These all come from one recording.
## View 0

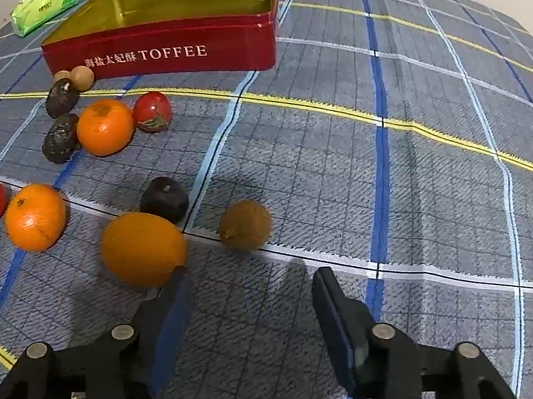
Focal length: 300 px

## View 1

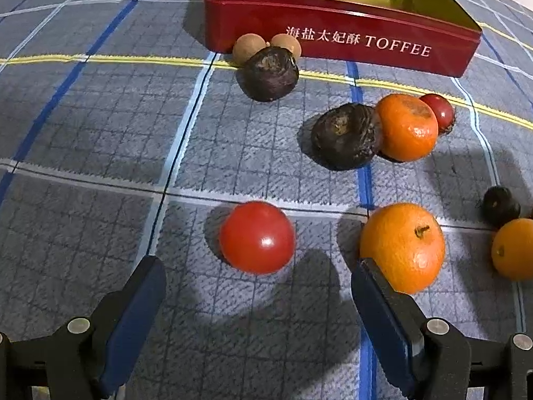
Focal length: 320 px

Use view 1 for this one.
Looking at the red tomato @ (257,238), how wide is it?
approx. 0.032 meters

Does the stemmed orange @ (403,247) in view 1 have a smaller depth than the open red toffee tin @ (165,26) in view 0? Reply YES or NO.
YES

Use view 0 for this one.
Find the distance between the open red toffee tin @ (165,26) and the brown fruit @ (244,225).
approx. 0.176 meters

